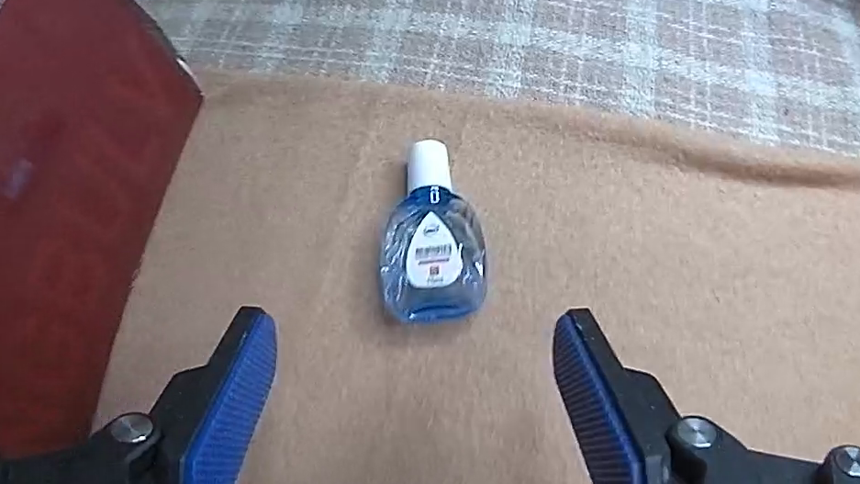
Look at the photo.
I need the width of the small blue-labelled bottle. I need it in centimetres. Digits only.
2.9
